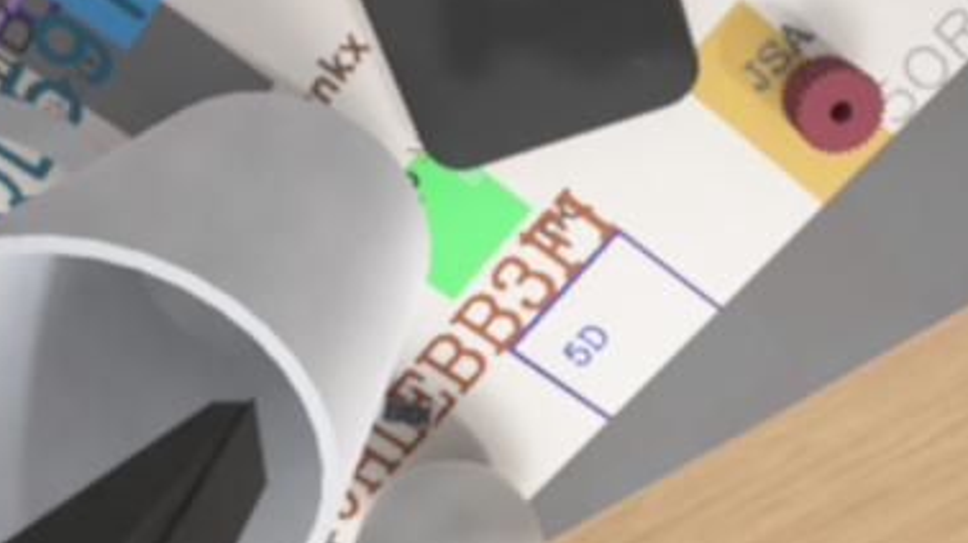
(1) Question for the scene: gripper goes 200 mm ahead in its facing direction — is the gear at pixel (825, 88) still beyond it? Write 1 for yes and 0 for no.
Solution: 0
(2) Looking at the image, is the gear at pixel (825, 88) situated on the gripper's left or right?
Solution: Right.
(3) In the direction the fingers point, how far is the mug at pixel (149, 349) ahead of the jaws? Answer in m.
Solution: 0.11 m.
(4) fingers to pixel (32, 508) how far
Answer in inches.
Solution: 6 in.
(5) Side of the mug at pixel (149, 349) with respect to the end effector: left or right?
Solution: Left.
